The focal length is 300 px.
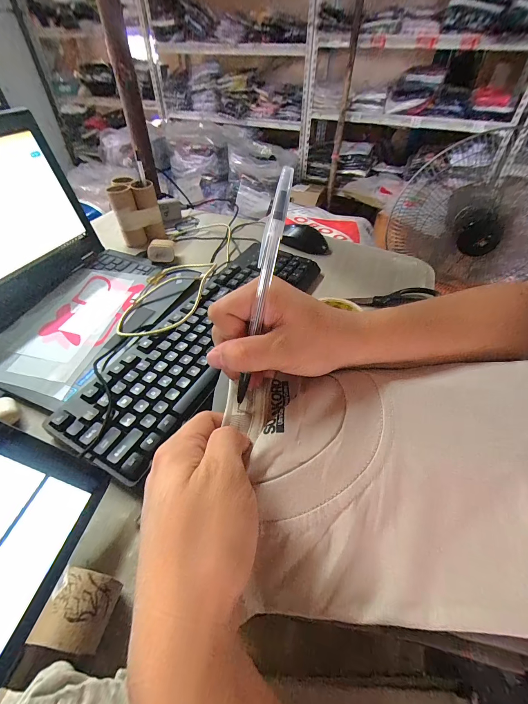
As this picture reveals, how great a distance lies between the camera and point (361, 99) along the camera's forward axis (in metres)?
1.78

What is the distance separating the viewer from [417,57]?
1.68 m

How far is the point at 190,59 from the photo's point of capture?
1.79m

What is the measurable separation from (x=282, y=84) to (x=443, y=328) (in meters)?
2.11

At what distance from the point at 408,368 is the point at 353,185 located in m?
2.31

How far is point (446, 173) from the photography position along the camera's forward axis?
179.4 centimetres

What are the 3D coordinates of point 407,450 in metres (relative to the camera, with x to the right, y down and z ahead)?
(0.086, 0.059, 0.182)

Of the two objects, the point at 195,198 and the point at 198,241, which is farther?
the point at 195,198

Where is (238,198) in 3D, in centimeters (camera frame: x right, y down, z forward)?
(-17.5, -106.9, 209.7)

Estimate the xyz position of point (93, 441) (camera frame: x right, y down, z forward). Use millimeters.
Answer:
(-169, 89, 300)

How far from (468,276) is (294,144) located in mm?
1421

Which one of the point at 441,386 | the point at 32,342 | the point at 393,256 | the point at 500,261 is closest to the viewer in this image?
the point at 441,386

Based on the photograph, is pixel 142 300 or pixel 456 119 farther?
pixel 456 119

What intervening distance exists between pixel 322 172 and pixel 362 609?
245.3cm

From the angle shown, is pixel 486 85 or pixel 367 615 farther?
pixel 486 85

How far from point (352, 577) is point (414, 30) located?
93.64 inches

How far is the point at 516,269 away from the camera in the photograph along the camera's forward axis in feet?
5.54

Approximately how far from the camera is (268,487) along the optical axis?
177mm

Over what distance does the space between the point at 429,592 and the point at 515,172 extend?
2382 millimetres

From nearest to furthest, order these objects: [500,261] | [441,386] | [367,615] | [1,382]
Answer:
1. [367,615]
2. [441,386]
3. [1,382]
4. [500,261]

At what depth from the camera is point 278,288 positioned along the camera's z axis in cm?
20.0

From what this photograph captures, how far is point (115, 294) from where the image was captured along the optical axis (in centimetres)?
48.0

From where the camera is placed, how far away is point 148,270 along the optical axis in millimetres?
529
